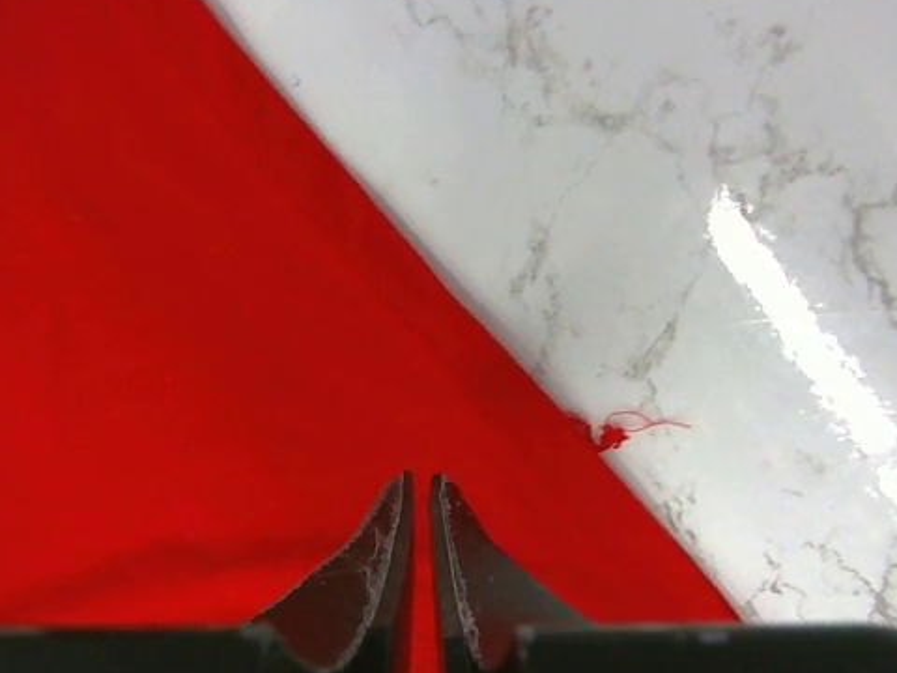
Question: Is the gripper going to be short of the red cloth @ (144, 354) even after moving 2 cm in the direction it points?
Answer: yes

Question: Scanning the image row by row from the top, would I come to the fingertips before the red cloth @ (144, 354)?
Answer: no

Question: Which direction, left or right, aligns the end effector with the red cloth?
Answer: left

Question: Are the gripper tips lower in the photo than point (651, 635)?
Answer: no

